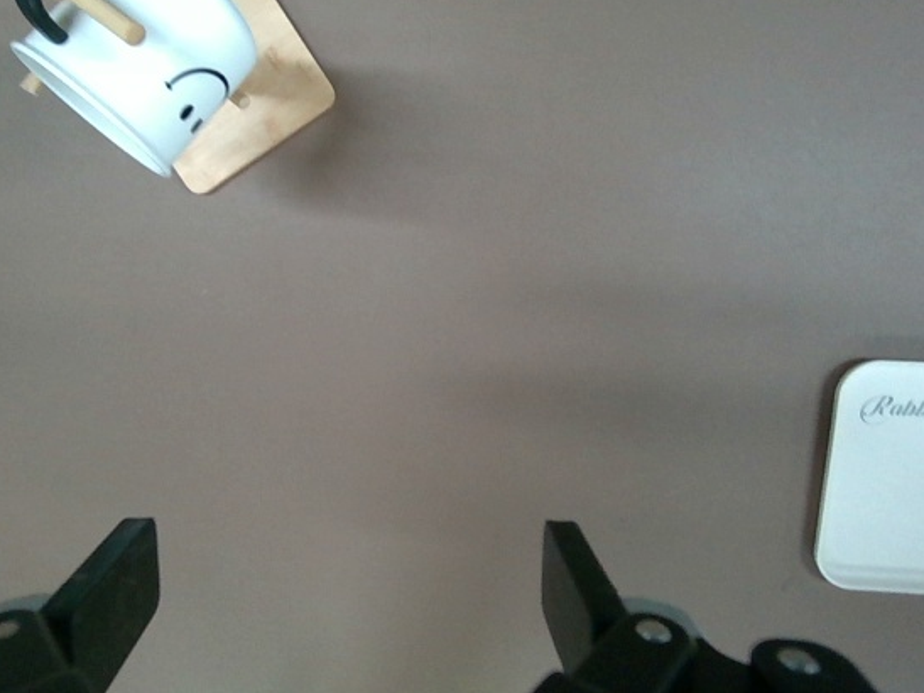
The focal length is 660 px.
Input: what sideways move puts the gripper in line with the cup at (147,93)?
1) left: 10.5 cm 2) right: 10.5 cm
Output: 1
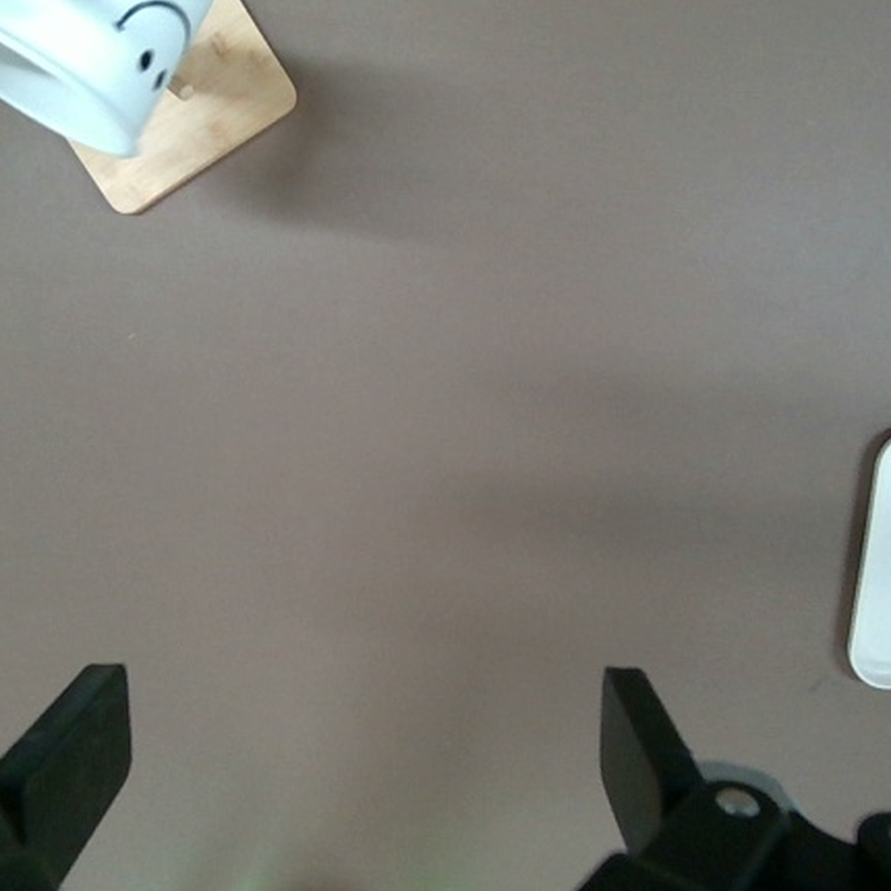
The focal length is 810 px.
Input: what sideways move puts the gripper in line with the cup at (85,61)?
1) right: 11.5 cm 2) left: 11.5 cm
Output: 2
